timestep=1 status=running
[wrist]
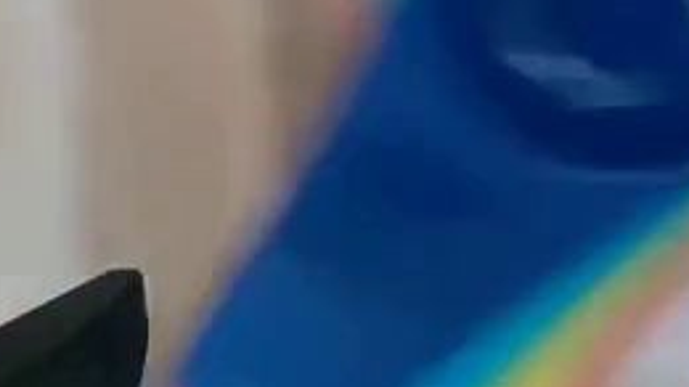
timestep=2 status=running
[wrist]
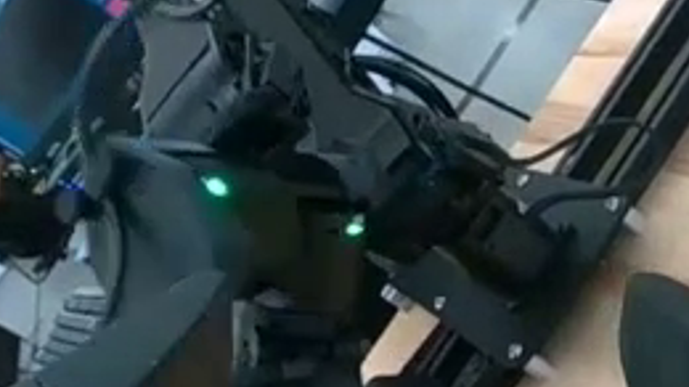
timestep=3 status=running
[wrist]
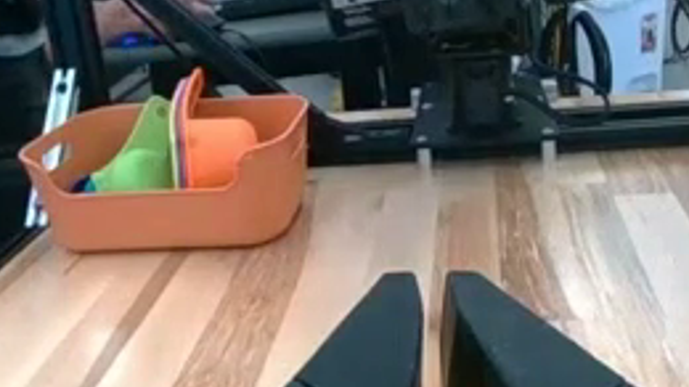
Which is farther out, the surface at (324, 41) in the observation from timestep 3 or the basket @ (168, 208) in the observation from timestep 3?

the surface at (324, 41) in the observation from timestep 3

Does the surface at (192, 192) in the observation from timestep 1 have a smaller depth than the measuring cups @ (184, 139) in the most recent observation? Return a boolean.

true

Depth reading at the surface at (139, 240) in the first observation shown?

7.4 in

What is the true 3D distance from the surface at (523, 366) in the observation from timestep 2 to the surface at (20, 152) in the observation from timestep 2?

39.3 in

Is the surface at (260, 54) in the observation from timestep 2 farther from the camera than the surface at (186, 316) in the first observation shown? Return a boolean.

true

